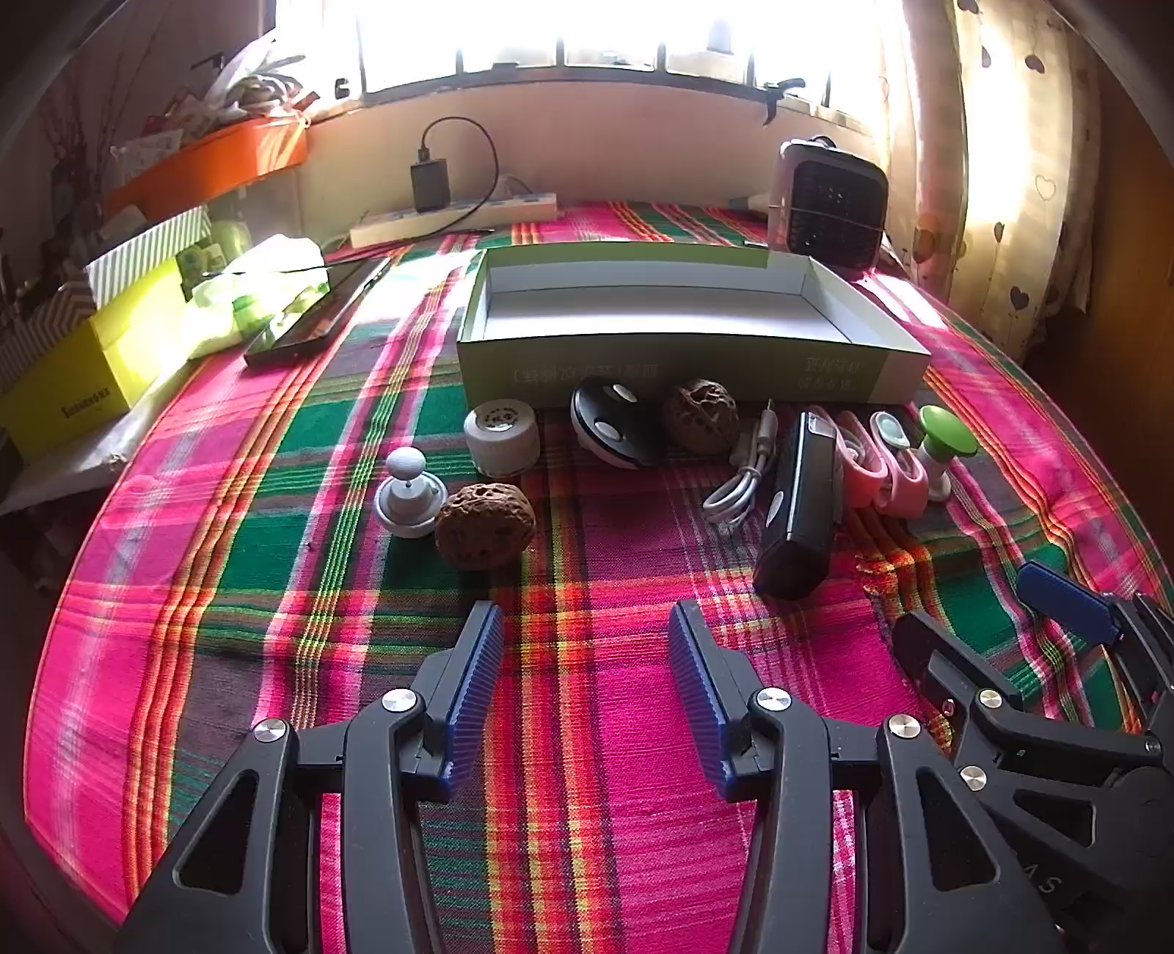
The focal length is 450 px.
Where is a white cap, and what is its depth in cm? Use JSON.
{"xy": [503, 437], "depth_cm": 15.6}
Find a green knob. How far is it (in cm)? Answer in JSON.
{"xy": [943, 441], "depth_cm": 14.4}
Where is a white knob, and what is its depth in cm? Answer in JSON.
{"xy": [409, 492], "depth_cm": 13.8}
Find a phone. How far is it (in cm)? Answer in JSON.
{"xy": [316, 312], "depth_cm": 28.9}
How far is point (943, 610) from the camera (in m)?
0.12
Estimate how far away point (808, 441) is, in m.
0.14
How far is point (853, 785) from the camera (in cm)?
6.0
